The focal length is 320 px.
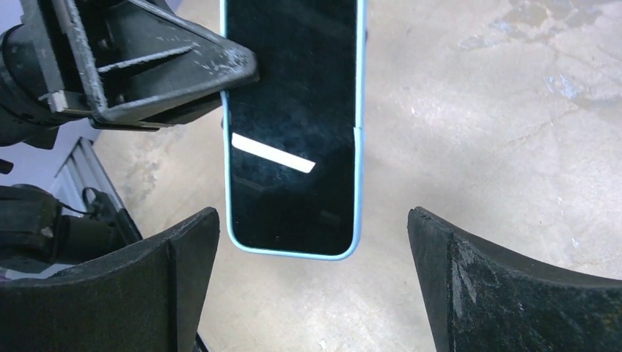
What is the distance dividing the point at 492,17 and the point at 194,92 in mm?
246

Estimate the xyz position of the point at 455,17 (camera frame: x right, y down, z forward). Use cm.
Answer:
(12.2, -14.4, 27.7)

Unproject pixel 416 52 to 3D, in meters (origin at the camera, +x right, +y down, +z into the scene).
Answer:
(0.090, -0.117, 0.288)

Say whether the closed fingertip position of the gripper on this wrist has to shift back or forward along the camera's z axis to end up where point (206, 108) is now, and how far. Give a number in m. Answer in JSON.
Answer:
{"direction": "forward", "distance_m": 0.040}

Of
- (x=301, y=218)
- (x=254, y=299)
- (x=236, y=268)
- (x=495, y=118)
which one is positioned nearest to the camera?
(x=301, y=218)

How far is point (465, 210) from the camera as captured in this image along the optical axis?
0.748 ft

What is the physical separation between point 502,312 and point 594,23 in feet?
0.826

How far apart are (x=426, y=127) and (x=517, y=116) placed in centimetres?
6.4

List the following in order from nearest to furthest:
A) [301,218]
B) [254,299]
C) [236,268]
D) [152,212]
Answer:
1. [301,218]
2. [254,299]
3. [236,268]
4. [152,212]

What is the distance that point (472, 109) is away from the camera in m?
0.247

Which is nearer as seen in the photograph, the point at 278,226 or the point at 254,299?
the point at 278,226

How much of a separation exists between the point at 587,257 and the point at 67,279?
24.5 cm

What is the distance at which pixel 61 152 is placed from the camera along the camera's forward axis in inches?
24.33

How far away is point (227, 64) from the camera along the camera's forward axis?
0.159 metres

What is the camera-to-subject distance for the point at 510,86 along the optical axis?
23.6cm

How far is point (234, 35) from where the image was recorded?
16.5cm

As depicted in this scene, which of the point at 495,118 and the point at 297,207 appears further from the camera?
the point at 495,118

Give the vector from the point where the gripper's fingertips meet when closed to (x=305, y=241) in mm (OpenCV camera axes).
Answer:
(-4, 16, 17)

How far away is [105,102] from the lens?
15.8cm

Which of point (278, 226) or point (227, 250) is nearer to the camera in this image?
point (278, 226)

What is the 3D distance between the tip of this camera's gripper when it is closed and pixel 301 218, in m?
0.018

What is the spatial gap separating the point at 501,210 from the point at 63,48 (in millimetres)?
278

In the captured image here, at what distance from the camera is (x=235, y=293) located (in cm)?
31.5

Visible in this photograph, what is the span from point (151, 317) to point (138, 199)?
0.425m

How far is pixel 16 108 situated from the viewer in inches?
7.41

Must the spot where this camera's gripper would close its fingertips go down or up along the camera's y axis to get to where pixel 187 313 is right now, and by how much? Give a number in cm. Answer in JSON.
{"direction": "down", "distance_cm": 3.2}

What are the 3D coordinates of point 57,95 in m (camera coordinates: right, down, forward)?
(-0.125, -0.041, 0.152)
